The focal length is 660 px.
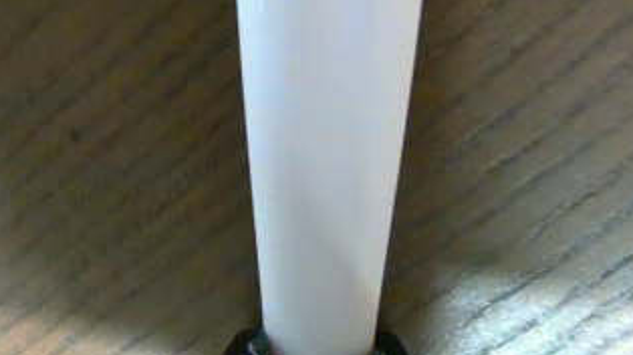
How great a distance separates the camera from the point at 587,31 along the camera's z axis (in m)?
0.08

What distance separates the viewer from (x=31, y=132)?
0.09 m

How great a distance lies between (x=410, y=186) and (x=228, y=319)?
0.03 m

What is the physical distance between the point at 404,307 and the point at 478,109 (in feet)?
0.10

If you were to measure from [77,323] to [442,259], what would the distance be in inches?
2.20

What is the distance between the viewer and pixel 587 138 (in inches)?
3.31

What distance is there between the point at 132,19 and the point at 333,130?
0.100 ft

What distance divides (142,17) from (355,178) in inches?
1.35

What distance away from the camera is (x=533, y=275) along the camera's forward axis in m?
0.09

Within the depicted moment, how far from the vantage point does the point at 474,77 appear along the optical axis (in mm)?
82

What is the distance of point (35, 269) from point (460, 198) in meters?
0.06

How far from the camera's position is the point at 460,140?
85 millimetres

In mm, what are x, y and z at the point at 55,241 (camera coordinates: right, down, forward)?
(-38, 9, 96)

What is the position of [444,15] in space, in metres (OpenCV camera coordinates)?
(0.016, -0.020, 0.080)

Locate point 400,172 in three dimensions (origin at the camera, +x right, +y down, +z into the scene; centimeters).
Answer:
(1.1, -0.1, 8.8)

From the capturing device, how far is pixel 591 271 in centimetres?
9.1

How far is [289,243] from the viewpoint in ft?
0.28

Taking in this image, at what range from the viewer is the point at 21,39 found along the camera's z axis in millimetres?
85
